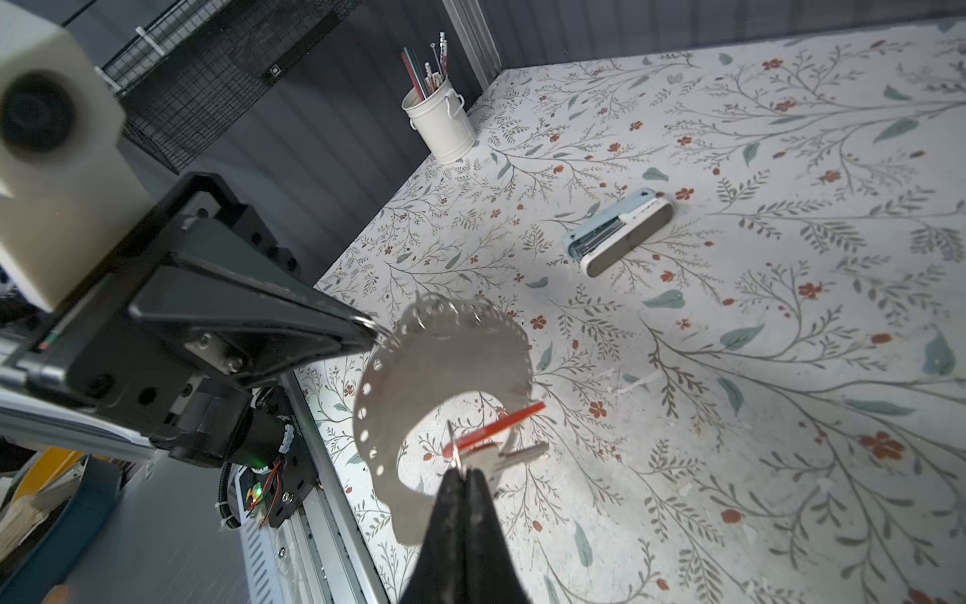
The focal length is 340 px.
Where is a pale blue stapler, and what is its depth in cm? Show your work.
Position in the image: (619, 238)
Endpoints: (603, 208), (633, 248)
Size in pixels = √((633 − 603)² + (248 − 208)²) = 50 px
Actual size ≈ 5.1 cm
Distance from the camera = focal length × actual size / size in pixels = 340 × 5.1 / 50 = 34.7 cm
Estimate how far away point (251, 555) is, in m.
0.392
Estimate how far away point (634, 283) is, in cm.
33.6
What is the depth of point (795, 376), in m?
0.239
